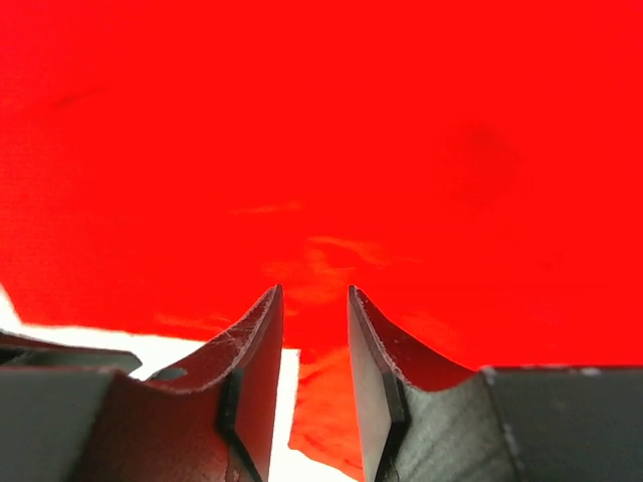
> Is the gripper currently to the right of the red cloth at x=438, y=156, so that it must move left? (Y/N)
N
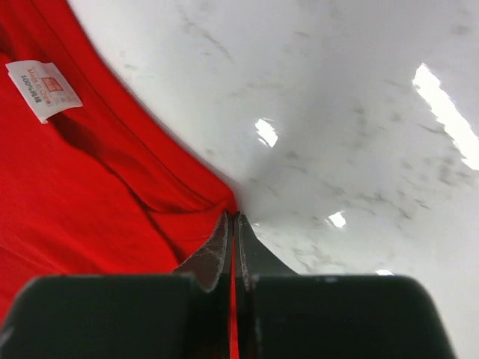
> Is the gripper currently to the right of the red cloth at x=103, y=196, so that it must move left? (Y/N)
Y
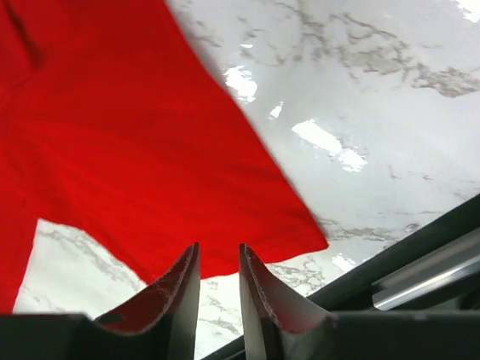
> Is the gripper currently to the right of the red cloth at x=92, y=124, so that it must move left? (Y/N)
Y
